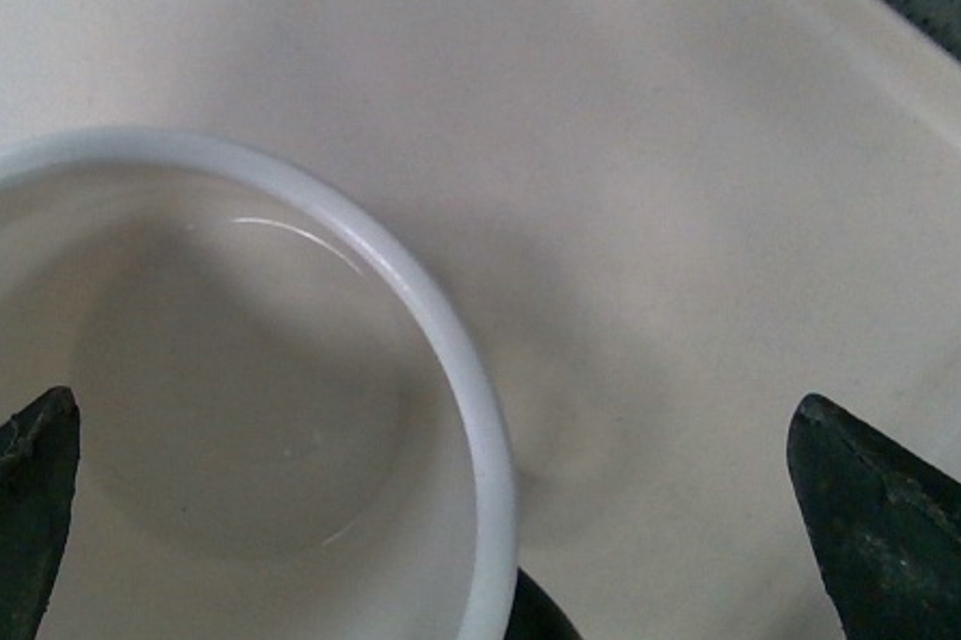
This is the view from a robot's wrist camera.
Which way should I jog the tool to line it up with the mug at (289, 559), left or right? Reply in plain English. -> To grasp the mug at (289, 559), the jaws have to slide left.
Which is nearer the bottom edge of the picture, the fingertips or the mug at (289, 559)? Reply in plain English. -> The mug at (289, 559) is closer to the bottom edge than the fingertips.
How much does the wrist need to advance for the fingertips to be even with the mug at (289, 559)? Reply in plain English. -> Along the gripper's pointing direction, the mug at (289, 559) lies ahead of the fingertips by 49 millimetres.
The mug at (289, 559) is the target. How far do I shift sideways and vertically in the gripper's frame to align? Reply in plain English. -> Aligning the claw with the mug at (289, 559) in the end effector's frame takes 24 millimetres to the left and 87 millimetres down.
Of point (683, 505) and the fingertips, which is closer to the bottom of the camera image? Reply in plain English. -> Point (683, 505) is nearer the bottom of the camera image than the fingertips.
